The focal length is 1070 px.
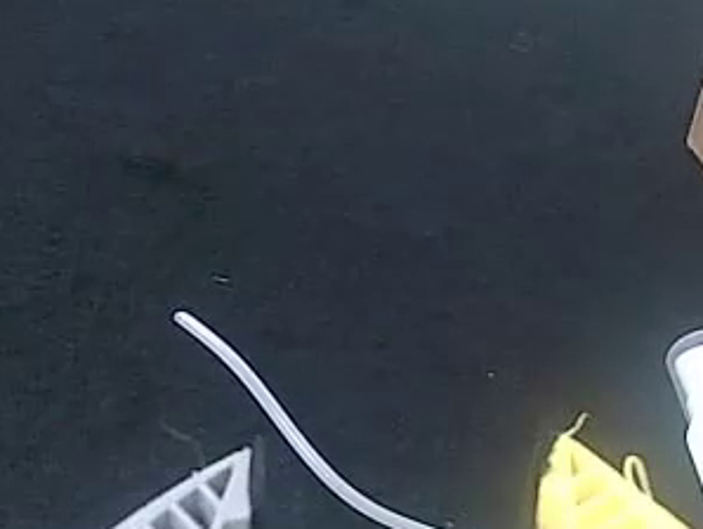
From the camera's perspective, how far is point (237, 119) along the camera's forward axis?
0.356 metres

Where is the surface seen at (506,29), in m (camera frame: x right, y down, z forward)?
(0.058, -0.088, 0.408)

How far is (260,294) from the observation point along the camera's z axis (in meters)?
0.297

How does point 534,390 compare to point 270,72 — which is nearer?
point 534,390

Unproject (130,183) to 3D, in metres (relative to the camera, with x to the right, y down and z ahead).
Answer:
(-0.067, -0.025, 0.329)

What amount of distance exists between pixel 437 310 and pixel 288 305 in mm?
41

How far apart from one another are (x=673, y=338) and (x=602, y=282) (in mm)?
27

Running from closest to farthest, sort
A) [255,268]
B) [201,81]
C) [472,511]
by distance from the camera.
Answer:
[472,511]
[255,268]
[201,81]

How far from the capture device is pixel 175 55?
38.0cm

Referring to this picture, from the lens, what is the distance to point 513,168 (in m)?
0.346

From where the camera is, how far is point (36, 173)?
1.082ft

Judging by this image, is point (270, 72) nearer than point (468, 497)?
No

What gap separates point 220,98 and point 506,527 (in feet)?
0.609

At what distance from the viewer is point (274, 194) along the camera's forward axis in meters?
0.328

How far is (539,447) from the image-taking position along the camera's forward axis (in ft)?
0.857

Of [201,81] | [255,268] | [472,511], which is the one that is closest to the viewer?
[472,511]

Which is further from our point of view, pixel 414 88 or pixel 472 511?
pixel 414 88

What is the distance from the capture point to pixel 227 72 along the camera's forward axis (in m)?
0.376

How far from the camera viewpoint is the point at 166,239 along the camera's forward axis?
1.019 feet

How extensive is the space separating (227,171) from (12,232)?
0.067 metres

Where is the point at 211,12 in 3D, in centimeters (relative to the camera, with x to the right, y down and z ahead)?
(-5.2, -9.3, 40.3)

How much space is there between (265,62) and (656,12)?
15.9 cm

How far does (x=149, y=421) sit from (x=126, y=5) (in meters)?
0.196
